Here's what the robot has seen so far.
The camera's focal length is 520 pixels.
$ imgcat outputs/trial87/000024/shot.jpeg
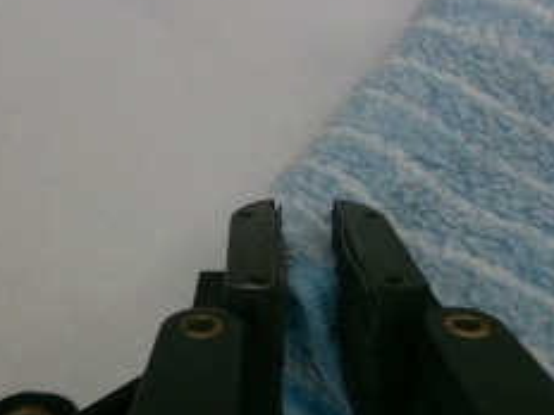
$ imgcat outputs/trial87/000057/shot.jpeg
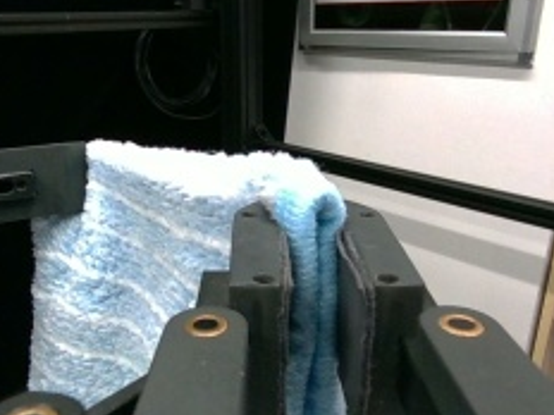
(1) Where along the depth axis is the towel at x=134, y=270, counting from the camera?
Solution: 6.9 inches
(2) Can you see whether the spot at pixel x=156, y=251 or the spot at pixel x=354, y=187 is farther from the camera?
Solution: the spot at pixel x=354, y=187
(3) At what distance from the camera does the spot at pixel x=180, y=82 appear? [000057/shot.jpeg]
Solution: 52.9 inches
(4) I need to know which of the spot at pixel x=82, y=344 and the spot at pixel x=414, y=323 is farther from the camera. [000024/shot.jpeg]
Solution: the spot at pixel x=82, y=344
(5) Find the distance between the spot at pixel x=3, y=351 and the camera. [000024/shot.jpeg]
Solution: 4.6 inches
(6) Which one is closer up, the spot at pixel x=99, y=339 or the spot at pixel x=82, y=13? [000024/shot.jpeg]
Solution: the spot at pixel x=99, y=339
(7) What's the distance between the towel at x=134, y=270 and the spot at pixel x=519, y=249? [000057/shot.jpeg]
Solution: 49.1 inches
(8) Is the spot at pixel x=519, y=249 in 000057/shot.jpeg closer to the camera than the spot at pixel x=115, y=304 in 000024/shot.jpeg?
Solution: no
